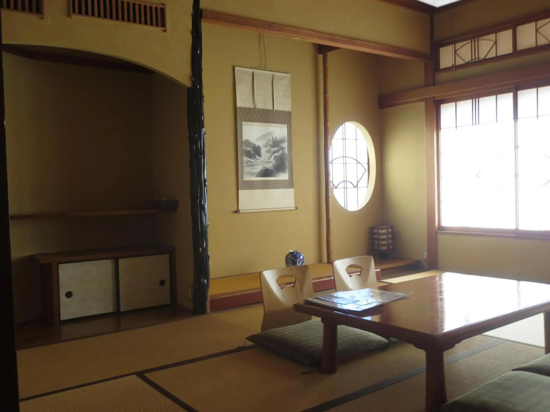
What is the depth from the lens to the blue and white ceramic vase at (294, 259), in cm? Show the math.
Edge pixels: (284, 258), (304, 258)
Physical size across the view ≈ 21.5 cm
Apparent size = 304 − 284 = 20 px
Focal length ≈ 510 px
Distance from the camera = focal length × physical size ÷ apparent size = 510 × 21.5 ÷ 20 = 548.2 cm
